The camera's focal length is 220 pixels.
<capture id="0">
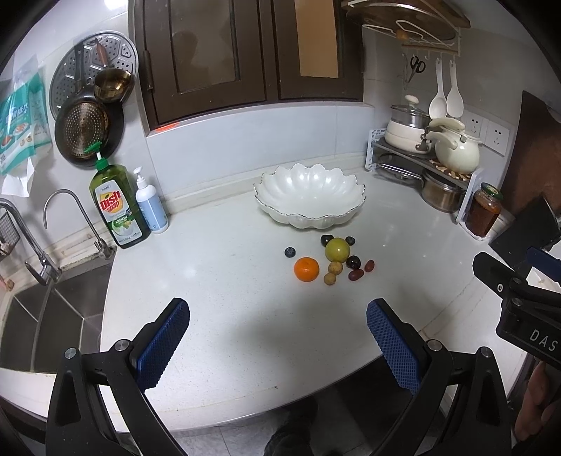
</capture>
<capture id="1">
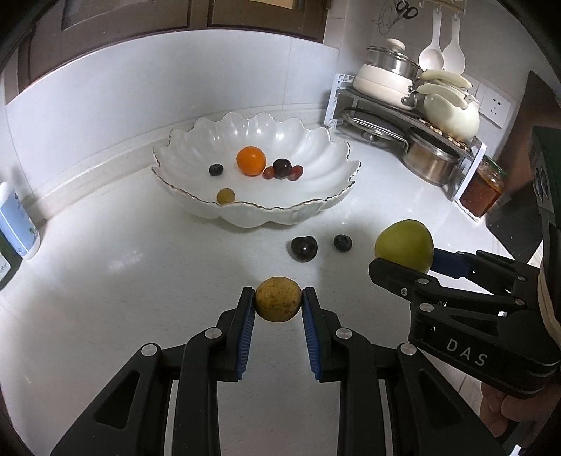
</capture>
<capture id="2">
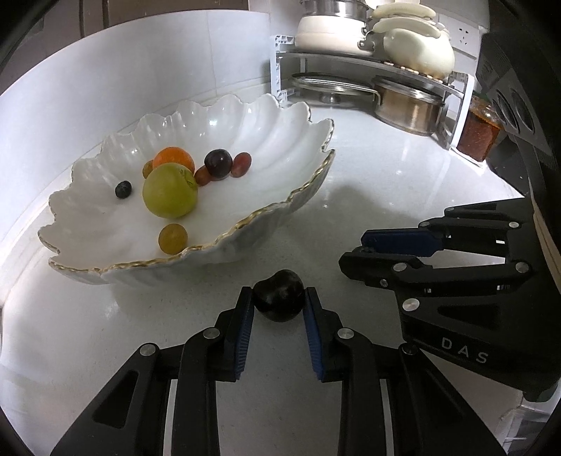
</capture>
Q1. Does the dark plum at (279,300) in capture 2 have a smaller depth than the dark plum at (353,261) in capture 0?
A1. Yes.

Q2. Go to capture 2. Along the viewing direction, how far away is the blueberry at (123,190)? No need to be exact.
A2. 20 centimeters.

